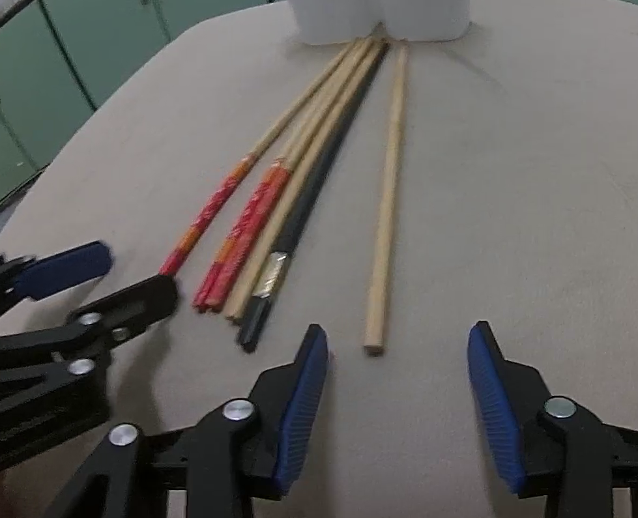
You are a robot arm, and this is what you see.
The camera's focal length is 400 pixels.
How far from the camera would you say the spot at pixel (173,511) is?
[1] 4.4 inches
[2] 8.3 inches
[1]
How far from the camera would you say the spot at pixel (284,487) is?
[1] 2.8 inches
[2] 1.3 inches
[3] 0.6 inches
[1]
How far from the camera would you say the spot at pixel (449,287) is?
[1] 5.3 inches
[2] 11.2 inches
[1]
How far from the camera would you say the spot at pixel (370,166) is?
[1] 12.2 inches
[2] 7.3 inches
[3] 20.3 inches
[2]
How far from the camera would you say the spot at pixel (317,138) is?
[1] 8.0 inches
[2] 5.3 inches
[1]
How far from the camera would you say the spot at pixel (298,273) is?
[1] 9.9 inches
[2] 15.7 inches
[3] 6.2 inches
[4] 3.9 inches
[3]
